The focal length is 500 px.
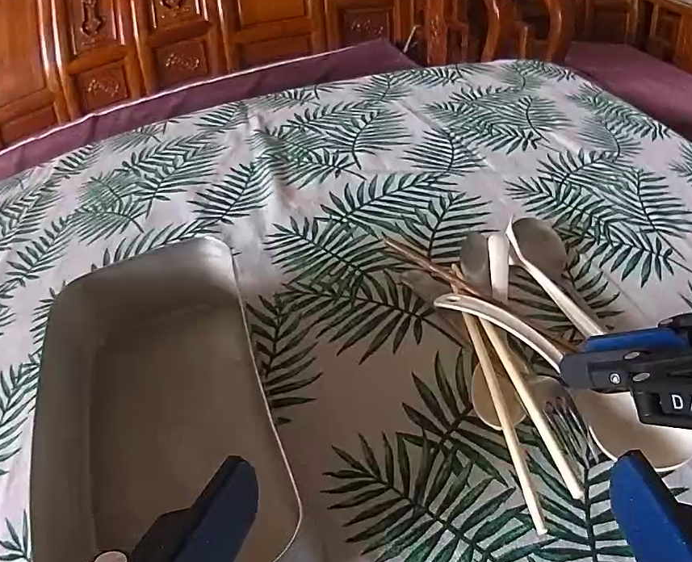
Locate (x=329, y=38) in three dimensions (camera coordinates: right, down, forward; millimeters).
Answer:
(-67, -640, 1207)

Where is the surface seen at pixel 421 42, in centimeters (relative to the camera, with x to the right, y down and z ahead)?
(16.0, -57.6, 108.8)

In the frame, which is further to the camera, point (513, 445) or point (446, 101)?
point (446, 101)

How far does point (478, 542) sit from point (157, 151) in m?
0.533

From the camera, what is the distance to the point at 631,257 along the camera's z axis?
0.333 metres

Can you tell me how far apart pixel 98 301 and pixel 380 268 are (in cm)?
19.5

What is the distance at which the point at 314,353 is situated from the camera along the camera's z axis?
29.2 cm

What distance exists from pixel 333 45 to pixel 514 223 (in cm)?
106.4

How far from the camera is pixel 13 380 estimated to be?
0.300 metres

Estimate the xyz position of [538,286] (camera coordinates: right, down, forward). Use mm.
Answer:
(130, 2, 318)

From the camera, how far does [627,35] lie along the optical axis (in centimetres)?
131.1

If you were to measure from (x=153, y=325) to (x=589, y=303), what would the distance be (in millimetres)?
292

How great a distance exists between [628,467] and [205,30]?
131.4cm

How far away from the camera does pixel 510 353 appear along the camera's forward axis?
25.2 cm

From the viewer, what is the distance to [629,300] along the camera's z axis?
298 mm

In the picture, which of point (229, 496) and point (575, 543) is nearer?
point (229, 496)

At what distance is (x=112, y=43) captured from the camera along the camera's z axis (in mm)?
1079

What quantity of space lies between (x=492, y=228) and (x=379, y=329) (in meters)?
0.134

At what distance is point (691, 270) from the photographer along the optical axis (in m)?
0.315

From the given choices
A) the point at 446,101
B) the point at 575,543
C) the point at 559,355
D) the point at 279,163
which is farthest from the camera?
the point at 446,101

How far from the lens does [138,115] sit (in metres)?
1.014

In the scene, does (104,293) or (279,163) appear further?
(279,163)

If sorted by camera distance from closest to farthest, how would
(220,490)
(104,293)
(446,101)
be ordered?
1. (220,490)
2. (104,293)
3. (446,101)
